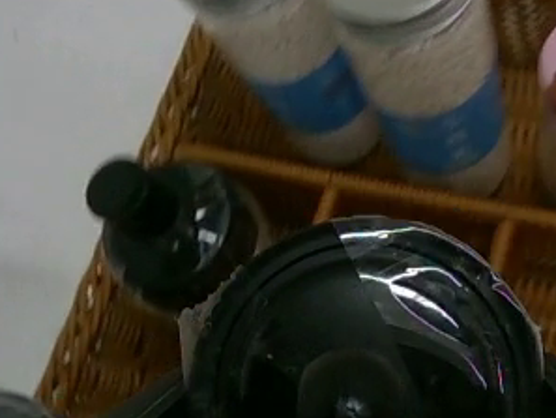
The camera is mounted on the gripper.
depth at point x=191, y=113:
40.2 cm.
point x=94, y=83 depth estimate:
51.0 cm.
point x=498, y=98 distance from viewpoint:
32.1 cm.
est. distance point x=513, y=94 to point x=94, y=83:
27.2 cm.
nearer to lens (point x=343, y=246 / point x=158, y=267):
Point x=343, y=246.
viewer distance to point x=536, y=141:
37.3 cm.
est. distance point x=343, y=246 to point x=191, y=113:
29.4 cm.
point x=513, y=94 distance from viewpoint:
38.9 cm.
